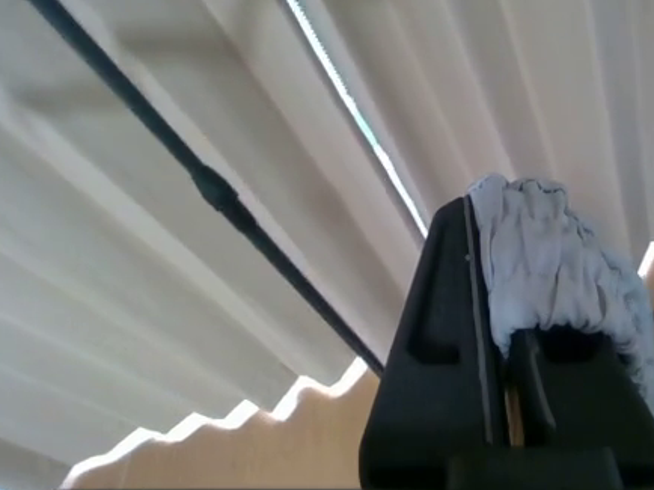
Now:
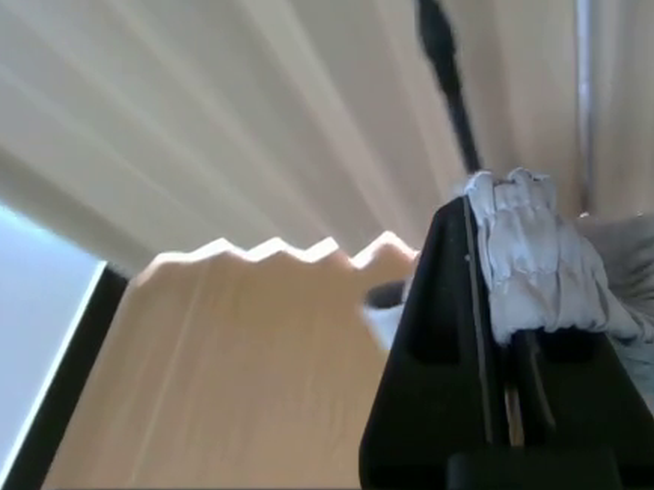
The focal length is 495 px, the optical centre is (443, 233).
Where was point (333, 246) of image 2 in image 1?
[252, 407]
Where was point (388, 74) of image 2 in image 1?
hidden
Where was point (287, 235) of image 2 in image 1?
[203, 407]
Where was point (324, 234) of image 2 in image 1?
[239, 396]
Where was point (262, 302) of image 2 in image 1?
[188, 482]
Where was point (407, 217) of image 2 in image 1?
[310, 353]
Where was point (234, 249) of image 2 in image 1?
[155, 435]
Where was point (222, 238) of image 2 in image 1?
[139, 428]
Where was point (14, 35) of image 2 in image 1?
out of view
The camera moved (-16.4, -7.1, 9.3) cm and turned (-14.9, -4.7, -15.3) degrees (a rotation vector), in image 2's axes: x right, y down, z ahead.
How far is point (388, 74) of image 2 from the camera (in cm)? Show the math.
Same point in image 1: hidden, so can't triangulate
Depth by eye ≈ 81.2 cm
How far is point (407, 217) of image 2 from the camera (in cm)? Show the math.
Same point in image 1: (310, 353)
Lens distortion: small
With the camera's turn undone = (310, 353) rotated by (14.9, 4.7, 15.3) degrees = (346, 190)
Shift in x = 346 - 407 = -61 px
Pixels from centre = 346 - 443 = -97 px
Depth = (focal length · move right - pixels from centre · move ahead) / shift = (495 · (-16.4) - (-97) · 9.3) / (-61) = (-8118 - (-902.1)) / (-61) = -7215.9 / (-61) = 118.3 cm
